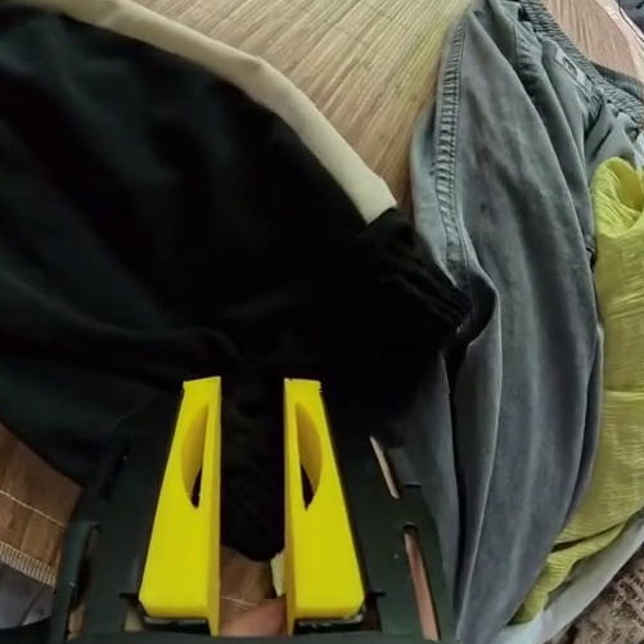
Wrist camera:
the spot at (481, 621) camera distance	171 millimeters
sensor-to-spot at (509, 208) distance	188 millimeters
range the spot at (50, 483) to the spot at (489, 411)	239 millimeters
measured depth of the spot at (419, 449)	174 millimeters
